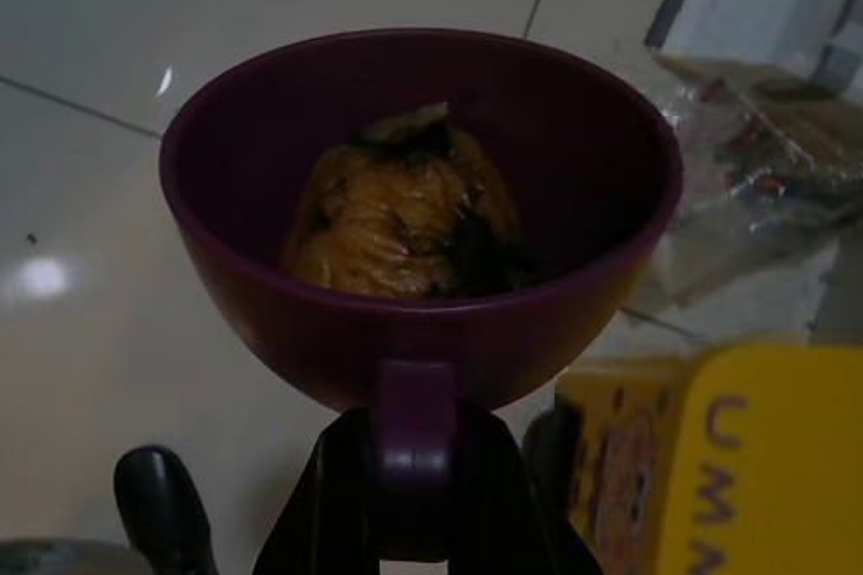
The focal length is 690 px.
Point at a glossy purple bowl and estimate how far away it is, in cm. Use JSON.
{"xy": [324, 85], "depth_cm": 15.9}
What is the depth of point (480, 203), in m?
0.137
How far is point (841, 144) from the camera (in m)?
0.532
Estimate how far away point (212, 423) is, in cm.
63.3
